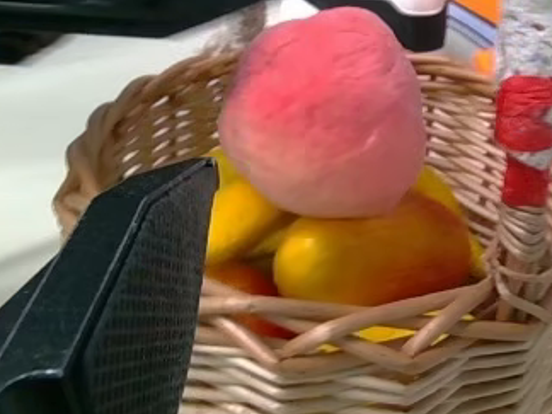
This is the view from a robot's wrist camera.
<question>More than 0.2 meters wide: is that true of the peach near column 322, row 115? Yes or no?</question>
<answer>No.</answer>
<question>What's the distance to the peach near column 322, row 115 from the camera position in metres? No need to be exact.</question>
<answer>0.20 meters.</answer>
